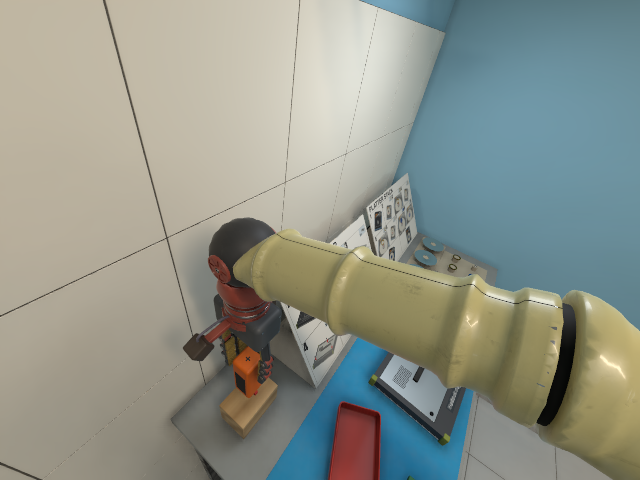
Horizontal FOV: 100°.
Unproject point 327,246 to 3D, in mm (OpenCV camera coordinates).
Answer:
(7, 6, 242)

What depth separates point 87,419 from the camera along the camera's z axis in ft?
1.299

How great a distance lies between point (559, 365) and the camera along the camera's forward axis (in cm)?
13.4

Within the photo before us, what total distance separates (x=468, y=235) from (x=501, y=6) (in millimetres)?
806

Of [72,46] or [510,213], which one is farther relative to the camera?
[510,213]

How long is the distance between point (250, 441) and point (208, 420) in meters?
0.105

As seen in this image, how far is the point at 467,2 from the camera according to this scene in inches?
34.14

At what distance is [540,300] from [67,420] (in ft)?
1.845

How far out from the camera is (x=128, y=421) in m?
0.477

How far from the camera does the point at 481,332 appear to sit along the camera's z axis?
15.4 centimetres

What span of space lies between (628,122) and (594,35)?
10.69 inches

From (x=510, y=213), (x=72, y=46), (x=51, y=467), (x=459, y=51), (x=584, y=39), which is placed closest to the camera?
(x=72, y=46)

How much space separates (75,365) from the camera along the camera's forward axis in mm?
339

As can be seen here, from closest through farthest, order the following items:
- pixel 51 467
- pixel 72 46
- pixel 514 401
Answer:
pixel 514 401
pixel 72 46
pixel 51 467

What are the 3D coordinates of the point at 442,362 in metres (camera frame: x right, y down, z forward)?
(0.075, 0.075, 0.163)

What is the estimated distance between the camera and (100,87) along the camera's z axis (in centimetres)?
23.5

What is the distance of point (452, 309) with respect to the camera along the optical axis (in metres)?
0.165

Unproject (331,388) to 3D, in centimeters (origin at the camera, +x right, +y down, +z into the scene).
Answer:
(3.0, 38.1, 68.4)

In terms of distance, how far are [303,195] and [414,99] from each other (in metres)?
0.671

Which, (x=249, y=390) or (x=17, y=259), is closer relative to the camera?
(x=17, y=259)

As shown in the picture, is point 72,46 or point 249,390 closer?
point 72,46

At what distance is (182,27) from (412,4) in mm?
644

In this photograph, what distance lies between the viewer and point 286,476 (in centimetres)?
54.0
